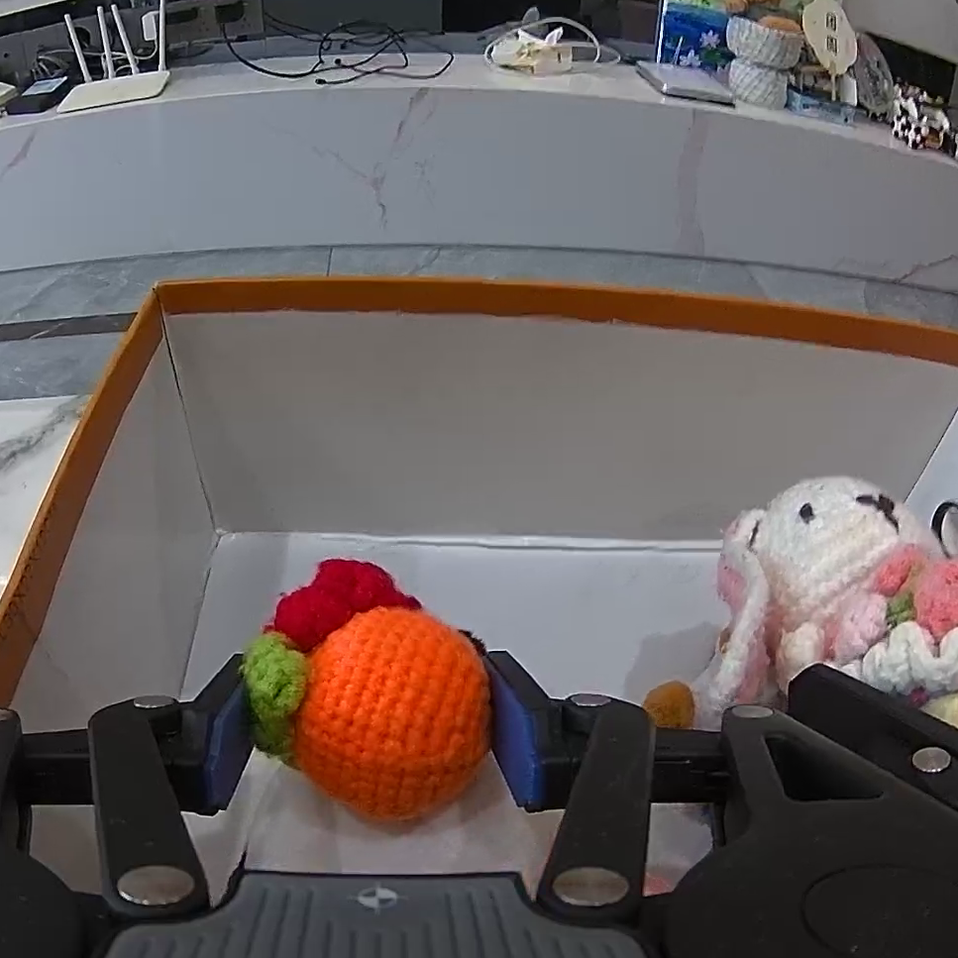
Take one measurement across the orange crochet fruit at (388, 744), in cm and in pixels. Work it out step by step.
Actual size ≈ 3.9 cm
Opposite edges: (372, 817), (420, 610)
Apparent size = √((420 - 372)² + (817 - 610)²) = 212 px
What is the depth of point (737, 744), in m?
0.084
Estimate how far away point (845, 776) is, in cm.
7.3
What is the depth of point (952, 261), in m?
1.181
